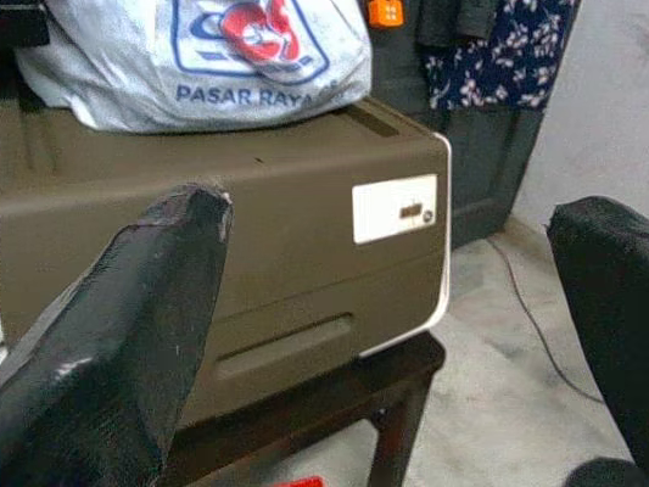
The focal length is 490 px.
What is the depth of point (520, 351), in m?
1.181
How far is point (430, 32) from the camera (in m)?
0.983
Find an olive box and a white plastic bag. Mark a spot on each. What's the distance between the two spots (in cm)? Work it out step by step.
Olive box: at (285, 231), depth ≈ 39.5 cm
White plastic bag: at (195, 17), depth ≈ 41.9 cm
Offset across the image ≈ 19.9 cm
Depth offset = 41.9 − 39.5 = 2.4 cm
Total distance = √(offset across the image² + depth offset²) = √(19.9² + 2.4²) = 20.0 cm
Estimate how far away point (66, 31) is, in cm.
40.5
